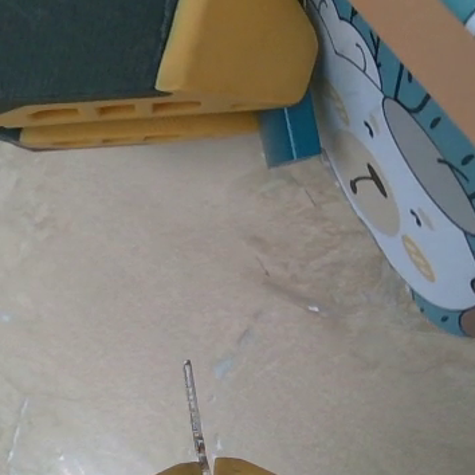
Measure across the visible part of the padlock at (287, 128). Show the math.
True span ~ 1.3 cm
Edges: (260, 132), (316, 124)
Apparent span = sqrt((316 - 260)**2 + (132 - 124)**2) = 57 px
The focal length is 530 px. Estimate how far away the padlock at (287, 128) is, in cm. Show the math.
Depth = focal length * true span / apparent span = 530 * 1.3 / 57 = 12.1 cm
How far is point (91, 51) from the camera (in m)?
0.086
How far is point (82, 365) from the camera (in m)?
0.191
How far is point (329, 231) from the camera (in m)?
0.171
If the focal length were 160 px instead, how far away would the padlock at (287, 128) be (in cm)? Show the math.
Depth = focal length * true span / apparent span = 160 * 1.3 / 57 = 3.6 cm
